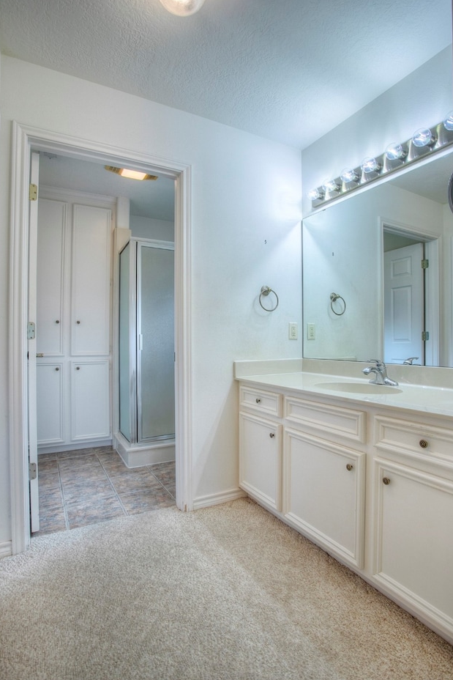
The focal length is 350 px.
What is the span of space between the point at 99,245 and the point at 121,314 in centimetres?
74

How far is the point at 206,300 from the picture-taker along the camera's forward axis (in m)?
2.16

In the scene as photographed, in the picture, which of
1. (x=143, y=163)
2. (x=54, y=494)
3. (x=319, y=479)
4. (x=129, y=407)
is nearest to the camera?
(x=319, y=479)

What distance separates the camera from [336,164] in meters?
2.26

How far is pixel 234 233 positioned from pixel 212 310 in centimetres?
53

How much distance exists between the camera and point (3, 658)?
3.72 ft

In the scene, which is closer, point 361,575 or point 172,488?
point 361,575

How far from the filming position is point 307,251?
2.51 meters

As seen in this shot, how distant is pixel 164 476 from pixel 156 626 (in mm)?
1445

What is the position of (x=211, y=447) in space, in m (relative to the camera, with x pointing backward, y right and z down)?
(-2.19, -0.10, 0.67)

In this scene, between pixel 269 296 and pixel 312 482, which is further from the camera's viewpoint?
pixel 269 296

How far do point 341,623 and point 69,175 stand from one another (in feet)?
11.5

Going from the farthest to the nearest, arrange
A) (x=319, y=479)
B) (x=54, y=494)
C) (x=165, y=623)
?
(x=54, y=494), (x=319, y=479), (x=165, y=623)

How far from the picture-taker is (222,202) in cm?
223

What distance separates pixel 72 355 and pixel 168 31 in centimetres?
264

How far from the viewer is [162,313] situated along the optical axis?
10.3ft

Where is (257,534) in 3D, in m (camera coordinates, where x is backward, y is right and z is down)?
(-1.84, 0.16, 1.03)

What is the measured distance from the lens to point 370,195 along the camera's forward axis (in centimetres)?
207

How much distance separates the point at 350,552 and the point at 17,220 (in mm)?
2116

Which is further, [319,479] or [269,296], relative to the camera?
[269,296]

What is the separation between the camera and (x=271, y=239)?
241 cm

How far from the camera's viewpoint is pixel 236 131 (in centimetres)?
228

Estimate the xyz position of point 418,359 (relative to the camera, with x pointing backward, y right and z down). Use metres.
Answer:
(-1.79, 0.99, 0.10)
